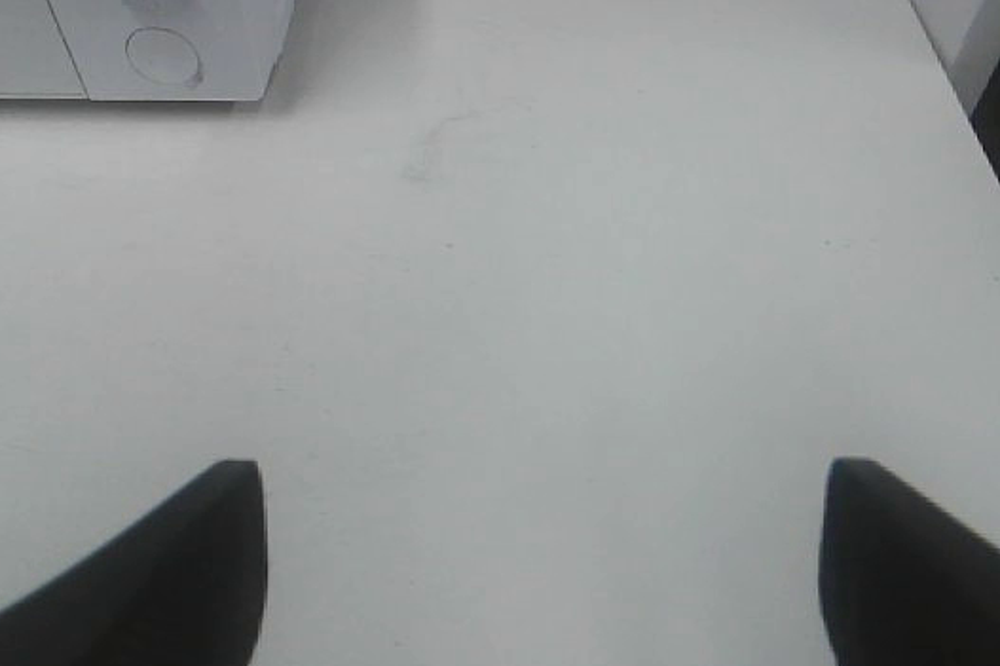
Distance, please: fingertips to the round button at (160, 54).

It measures 44.2 cm.

